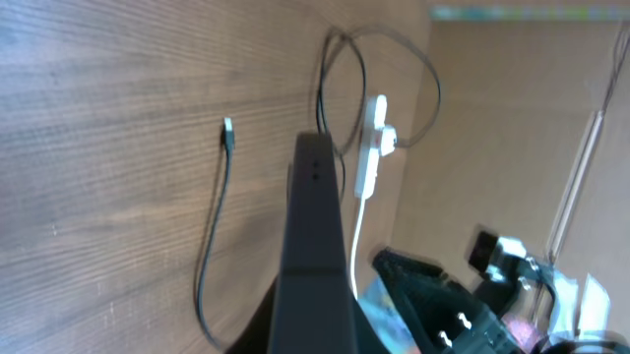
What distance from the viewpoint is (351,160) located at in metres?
0.64

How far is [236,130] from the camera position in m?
0.35

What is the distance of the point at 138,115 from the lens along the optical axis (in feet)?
0.82

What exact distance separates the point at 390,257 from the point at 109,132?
26.8 cm

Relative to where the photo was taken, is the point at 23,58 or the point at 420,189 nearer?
the point at 23,58

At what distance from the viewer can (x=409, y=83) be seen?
86.9 centimetres

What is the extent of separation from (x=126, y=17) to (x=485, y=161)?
0.94 m

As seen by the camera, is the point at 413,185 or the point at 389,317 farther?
the point at 389,317

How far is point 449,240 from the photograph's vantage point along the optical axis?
3.291ft

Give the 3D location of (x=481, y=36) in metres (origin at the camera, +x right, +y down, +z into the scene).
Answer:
(0.462, -0.393, 0.882)

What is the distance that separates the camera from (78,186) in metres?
0.22

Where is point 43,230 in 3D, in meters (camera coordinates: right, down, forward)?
(-0.182, 0.035, 0.212)

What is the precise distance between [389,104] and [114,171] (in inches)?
25.07

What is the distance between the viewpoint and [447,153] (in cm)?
96.9

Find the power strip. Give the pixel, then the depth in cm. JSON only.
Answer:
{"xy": [371, 147], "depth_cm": 64.0}

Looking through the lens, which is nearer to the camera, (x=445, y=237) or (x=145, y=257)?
(x=145, y=257)

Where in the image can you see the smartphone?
(314, 236)

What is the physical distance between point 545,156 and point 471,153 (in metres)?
0.18

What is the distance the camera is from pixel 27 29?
0.602ft
